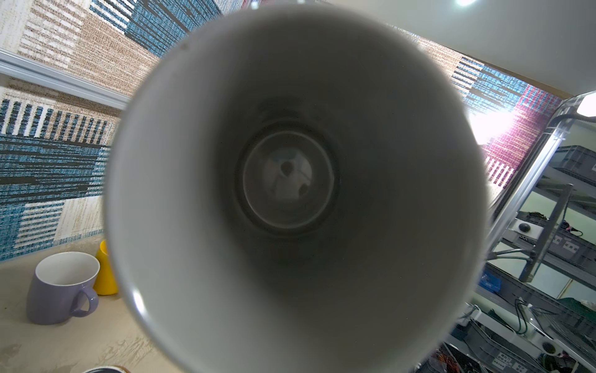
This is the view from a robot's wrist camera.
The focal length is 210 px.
In the comparison between the spot at 97,66 and the spot at 164,43, the closer to the camera is the spot at 97,66.
The direct distance between the spot at 67,237 and the spot at 506,169 works out to 1274 millimetres.
In this image, the depth of the spot at 67,237 is roughly 561 millimetres.
The distance from the camera to the spot at 56,355 is 348 millimetres.
Seen from the camera, the spot at 138,79 lies at a depth of 541 millimetres.
The depth of the spot at 506,169 is 635 millimetres.
The z-distance from the camera to the spot at 88,62 is 433 millimetres.
